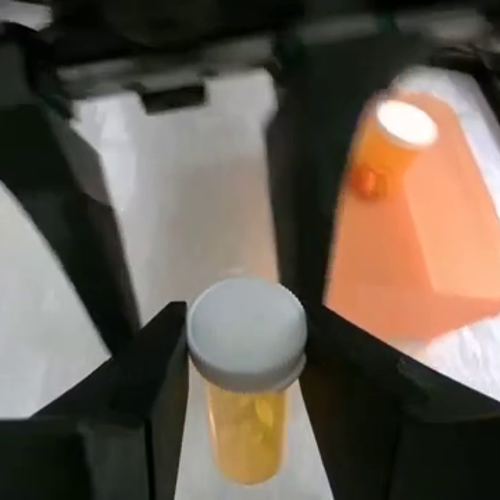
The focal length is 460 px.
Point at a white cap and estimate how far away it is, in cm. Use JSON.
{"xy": [245, 328], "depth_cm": 9.2}
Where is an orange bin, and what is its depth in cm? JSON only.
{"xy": [427, 277], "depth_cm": 32.1}
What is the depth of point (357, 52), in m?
0.092
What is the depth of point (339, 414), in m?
0.082
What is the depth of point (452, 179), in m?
0.321
